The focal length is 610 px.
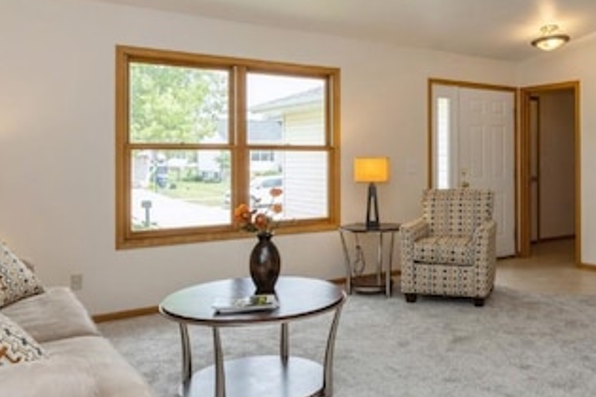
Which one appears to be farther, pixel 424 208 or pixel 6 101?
pixel 424 208

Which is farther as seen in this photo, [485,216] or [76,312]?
[485,216]

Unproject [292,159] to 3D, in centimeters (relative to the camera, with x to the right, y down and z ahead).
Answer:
(-3, -37, 572)

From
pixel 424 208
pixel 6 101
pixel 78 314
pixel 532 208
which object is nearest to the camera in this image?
pixel 78 314

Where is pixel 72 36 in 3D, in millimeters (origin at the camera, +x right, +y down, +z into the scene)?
(-1580, -1182, 4691)

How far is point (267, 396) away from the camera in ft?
10.5

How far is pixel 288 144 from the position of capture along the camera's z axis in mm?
5687

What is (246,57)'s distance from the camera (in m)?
5.33

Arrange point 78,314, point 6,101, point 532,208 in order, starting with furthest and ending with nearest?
1. point 532,208
2. point 6,101
3. point 78,314

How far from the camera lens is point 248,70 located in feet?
17.8

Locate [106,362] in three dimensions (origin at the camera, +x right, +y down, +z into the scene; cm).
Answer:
(-71, 62, 259)

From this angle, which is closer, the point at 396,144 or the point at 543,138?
the point at 396,144

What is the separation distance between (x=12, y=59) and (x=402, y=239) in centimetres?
315

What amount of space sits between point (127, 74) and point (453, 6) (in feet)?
8.86

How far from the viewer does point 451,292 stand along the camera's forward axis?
491cm

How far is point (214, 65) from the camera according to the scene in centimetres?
526

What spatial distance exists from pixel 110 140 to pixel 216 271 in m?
1.36

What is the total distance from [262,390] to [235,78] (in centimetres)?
293

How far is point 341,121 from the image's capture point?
5801 millimetres

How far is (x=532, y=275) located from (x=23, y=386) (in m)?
5.14

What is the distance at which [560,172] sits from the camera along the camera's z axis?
8.39 meters

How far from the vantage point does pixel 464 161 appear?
6.56 metres

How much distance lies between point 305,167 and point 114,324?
206cm
